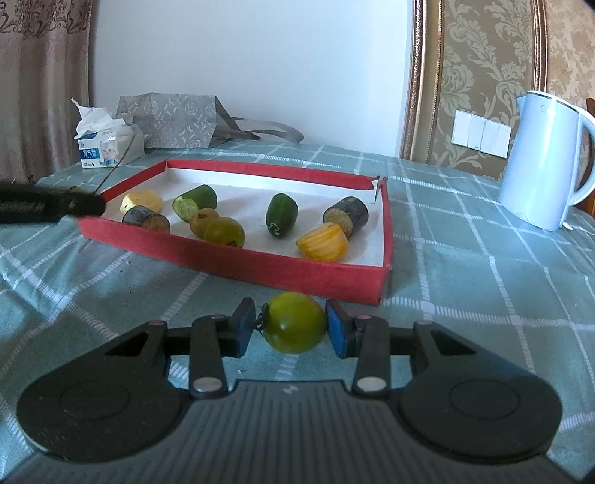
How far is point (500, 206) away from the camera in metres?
0.409

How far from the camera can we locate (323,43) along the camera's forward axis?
0.639 metres

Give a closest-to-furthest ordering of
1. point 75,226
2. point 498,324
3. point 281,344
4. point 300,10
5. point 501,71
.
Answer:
point 281,344
point 498,324
point 75,226
point 501,71
point 300,10

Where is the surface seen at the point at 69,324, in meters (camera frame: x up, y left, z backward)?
(-0.062, 0.167, -0.148)

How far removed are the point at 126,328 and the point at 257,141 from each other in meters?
0.562

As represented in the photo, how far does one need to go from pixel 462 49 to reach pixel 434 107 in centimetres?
18.7

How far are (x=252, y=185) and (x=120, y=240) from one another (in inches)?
7.58

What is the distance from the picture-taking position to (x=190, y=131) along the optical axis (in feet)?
1.769

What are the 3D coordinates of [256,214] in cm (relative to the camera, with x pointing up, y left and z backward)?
(3.0, 4.5, -30.7)

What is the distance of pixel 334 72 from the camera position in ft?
2.219

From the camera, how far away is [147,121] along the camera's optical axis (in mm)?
533

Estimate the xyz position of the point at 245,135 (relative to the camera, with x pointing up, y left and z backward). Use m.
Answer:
(0.261, 0.125, -0.640)

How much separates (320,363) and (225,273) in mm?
101

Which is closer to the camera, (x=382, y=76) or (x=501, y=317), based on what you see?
(x=501, y=317)

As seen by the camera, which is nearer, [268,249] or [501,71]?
[268,249]

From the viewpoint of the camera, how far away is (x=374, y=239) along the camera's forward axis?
0.885 feet

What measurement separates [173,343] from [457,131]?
74.7 centimetres

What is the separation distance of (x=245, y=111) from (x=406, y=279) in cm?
75.6

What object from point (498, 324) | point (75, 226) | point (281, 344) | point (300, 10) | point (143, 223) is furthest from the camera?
point (300, 10)

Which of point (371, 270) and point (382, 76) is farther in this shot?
point (382, 76)

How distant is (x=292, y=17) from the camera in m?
0.614

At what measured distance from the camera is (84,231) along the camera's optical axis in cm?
24.1

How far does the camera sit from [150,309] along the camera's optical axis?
0.179 meters
